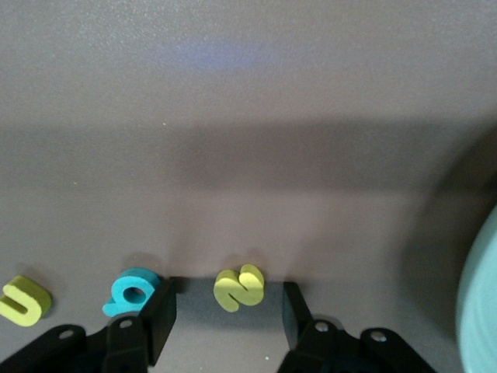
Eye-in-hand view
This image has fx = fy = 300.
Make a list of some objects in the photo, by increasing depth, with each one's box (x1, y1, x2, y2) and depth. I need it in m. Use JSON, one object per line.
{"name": "light teal round object", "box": [457, 207, 497, 373], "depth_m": 0.115}
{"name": "yellow foam letter", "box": [214, 264, 264, 312], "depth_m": 0.148}
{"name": "light teal round object", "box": [103, 267, 160, 317], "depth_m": 0.158}
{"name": "yellow foam letter", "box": [0, 276, 52, 326], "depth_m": 0.160}

